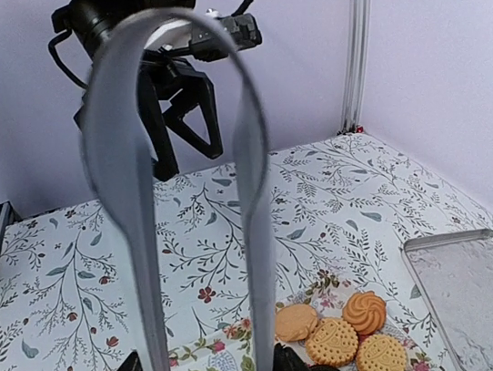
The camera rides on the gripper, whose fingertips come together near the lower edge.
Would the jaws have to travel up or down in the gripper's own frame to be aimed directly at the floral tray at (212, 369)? down
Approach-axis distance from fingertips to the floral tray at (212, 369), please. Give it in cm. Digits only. 9.1
